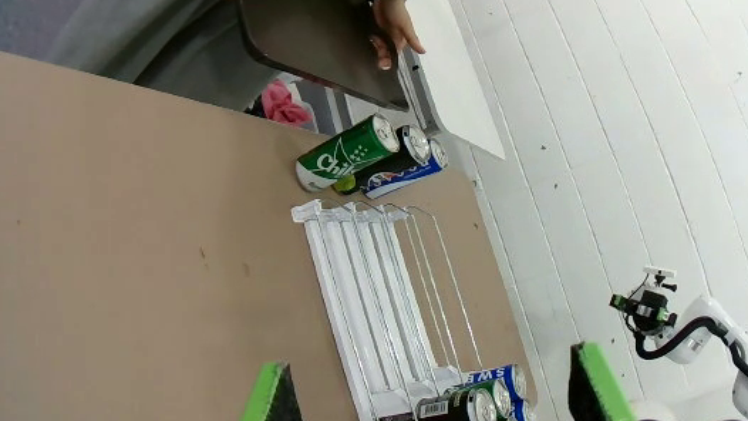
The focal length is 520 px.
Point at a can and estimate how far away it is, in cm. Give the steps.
Pixel: (371, 140)
Endpoints: (336, 135), (354, 171)
Apparent span = sqrt((354 - 336)**2 + (171 - 135)**2) = 40 px
True span ~ 4.7 cm
Depth = focal length * true span / apparent span = 520 * 4.7 / 40 = 61.1 cm
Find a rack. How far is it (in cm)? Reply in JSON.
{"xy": [371, 253], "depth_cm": 71.5}
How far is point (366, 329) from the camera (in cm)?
63.5
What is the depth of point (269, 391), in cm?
12.0
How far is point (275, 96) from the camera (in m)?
1.916
